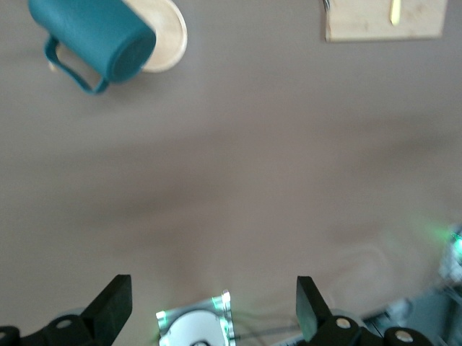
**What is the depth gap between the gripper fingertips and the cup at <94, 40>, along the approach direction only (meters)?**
About 0.135 m.

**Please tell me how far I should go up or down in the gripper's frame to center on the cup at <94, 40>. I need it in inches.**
7.5 in up.

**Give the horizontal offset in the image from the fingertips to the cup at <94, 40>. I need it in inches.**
5.2 in to the left.

